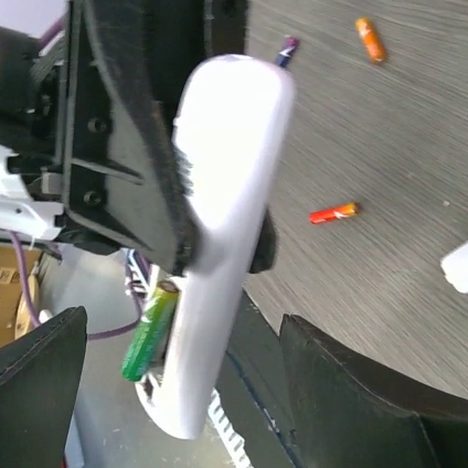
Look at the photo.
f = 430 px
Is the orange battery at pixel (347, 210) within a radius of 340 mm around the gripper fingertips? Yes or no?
Yes.
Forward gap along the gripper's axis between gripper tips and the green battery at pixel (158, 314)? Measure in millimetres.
Approximately 7 mm.
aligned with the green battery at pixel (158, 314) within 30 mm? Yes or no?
Yes.
